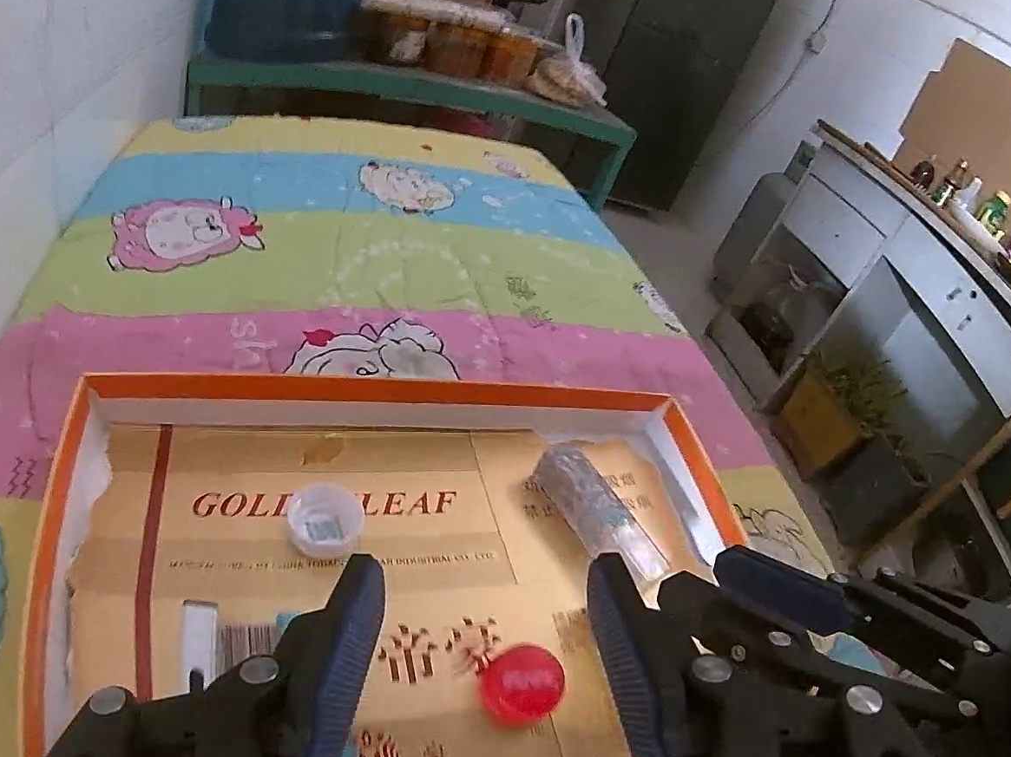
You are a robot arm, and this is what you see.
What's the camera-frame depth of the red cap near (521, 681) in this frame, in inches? 6.9 inches.
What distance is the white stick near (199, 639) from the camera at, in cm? 13.8 centimeters.
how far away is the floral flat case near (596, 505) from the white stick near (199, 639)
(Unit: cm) 17.1 centimeters.
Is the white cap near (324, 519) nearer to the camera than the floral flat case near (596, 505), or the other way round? The white cap.
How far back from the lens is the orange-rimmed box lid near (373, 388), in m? 0.232 meters.
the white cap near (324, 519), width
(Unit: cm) 3.0 centimeters.
